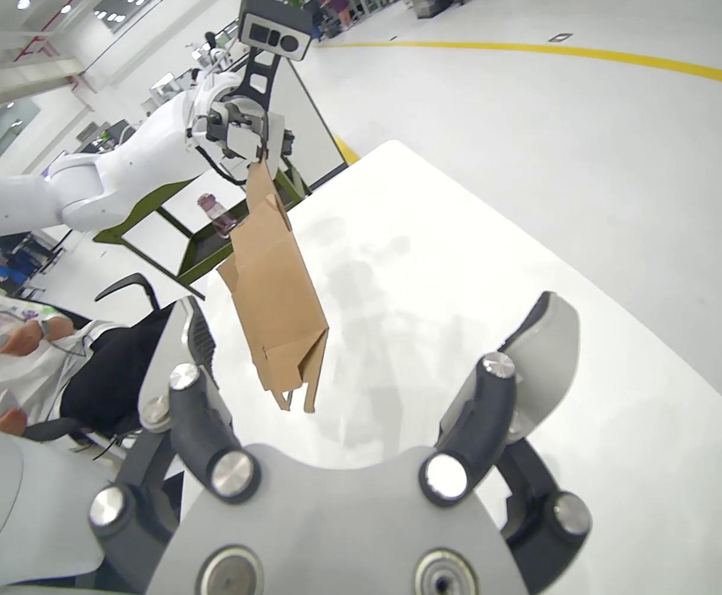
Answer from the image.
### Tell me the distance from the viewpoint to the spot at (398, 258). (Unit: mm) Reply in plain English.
The depth of the spot at (398, 258) is 446 millimetres.

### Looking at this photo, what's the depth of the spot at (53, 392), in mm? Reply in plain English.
The distance between the lens and the spot at (53, 392) is 693 millimetres.

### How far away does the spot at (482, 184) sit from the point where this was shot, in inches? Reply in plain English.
From the viewpoint of this photo, the spot at (482, 184) is 49.0 inches away.

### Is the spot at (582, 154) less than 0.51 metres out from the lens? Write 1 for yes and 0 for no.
0

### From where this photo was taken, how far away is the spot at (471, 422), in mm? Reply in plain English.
In camera coordinates, the spot at (471, 422) has a depth of 71 millimetres.

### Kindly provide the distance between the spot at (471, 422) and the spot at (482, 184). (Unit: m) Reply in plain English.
The estimated distance from the spot at (482, 184) to the spot at (471, 422) is 1.396 metres.

